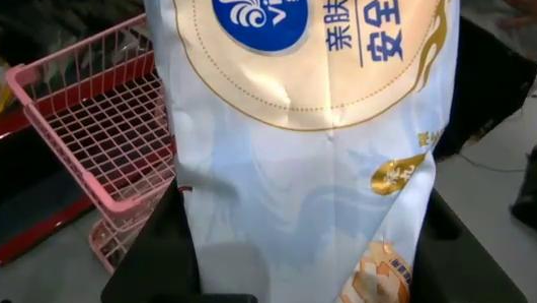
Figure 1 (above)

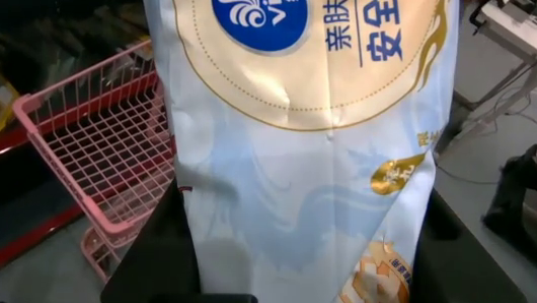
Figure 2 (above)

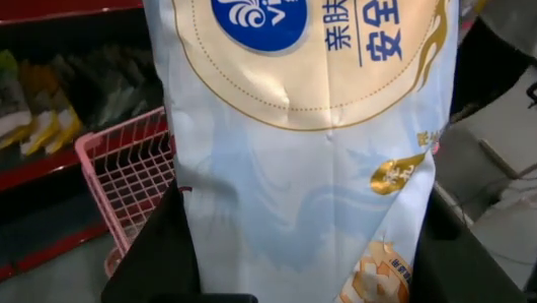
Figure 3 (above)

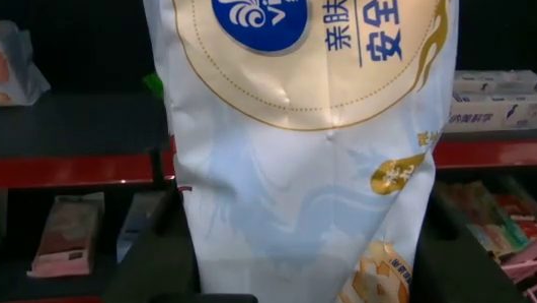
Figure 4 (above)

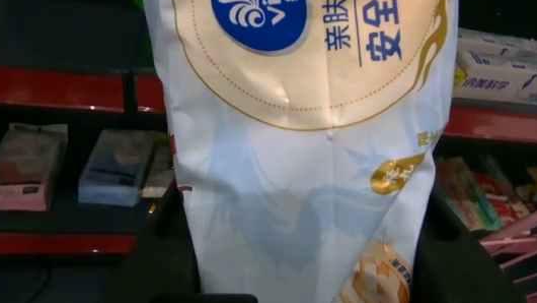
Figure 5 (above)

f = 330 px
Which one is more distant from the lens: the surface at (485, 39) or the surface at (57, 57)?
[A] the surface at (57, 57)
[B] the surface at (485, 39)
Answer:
B
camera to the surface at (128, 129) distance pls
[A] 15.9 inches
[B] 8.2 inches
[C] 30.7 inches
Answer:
C
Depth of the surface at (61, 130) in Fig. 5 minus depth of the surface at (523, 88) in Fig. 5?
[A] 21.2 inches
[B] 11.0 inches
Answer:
B
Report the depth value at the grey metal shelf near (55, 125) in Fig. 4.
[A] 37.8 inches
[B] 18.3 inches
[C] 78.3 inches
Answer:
B
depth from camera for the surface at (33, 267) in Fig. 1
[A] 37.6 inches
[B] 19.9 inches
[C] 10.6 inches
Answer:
A
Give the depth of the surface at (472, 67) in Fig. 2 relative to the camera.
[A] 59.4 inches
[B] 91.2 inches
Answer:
B
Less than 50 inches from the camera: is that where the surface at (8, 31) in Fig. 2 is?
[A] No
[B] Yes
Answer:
B
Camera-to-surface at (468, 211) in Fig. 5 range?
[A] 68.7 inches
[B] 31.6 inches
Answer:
B
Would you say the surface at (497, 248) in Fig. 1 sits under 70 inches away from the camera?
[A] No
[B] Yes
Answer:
B
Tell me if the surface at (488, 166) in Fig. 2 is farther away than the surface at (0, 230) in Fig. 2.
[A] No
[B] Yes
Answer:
B
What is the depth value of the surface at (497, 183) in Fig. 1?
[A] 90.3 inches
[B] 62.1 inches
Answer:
B
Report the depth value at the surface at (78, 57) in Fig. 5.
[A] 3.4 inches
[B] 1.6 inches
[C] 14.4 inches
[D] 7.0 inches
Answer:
C
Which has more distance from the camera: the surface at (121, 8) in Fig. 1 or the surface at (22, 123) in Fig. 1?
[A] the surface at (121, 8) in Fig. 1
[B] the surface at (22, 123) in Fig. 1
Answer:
A
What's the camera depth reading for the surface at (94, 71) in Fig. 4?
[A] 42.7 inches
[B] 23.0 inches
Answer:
B
